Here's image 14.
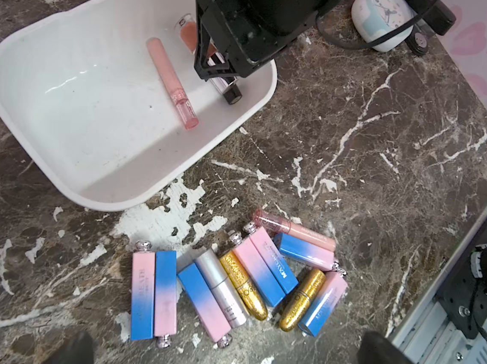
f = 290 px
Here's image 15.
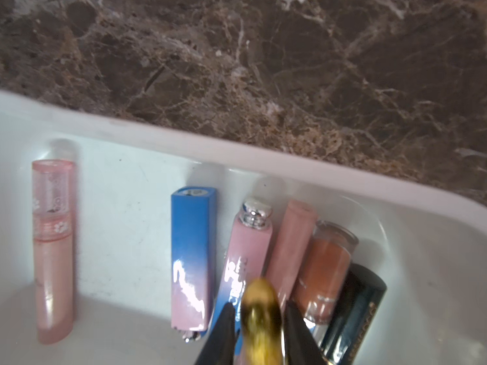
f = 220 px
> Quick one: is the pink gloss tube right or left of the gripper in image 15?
Left
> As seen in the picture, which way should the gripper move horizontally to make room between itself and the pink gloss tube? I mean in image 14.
Right
